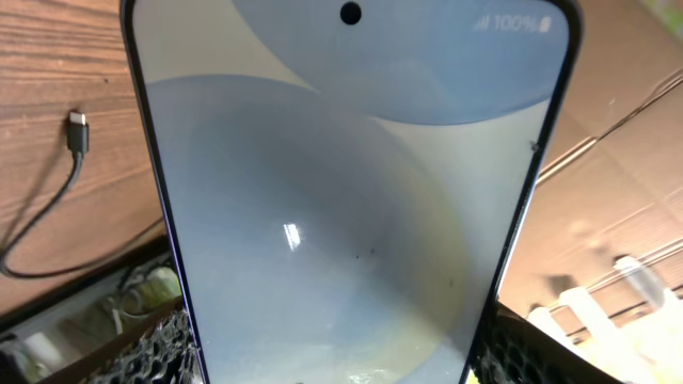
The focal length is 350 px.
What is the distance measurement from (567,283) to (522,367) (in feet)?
3.324

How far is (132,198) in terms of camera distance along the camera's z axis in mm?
372

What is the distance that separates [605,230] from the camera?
0.828 meters

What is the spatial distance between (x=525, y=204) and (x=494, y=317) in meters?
0.030

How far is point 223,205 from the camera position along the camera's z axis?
72mm

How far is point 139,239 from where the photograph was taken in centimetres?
47.4

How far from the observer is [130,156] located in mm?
307

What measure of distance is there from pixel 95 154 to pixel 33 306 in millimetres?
246

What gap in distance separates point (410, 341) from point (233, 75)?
0.075 m

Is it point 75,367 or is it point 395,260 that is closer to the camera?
point 75,367

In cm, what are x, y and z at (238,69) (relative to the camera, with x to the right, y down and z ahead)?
(-1.8, -2.2, 6.1)

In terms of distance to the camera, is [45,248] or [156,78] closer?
[156,78]

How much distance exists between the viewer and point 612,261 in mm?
844

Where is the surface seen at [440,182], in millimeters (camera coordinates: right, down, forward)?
(20, -2, 70)

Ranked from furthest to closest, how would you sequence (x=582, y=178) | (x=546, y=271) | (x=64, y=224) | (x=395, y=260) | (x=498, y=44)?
1. (x=546, y=271)
2. (x=582, y=178)
3. (x=64, y=224)
4. (x=395, y=260)
5. (x=498, y=44)

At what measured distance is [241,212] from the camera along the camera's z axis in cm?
7.3

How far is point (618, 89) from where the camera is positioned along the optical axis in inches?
28.63

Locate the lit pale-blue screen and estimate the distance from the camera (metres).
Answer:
(352,203), 0.072 metres
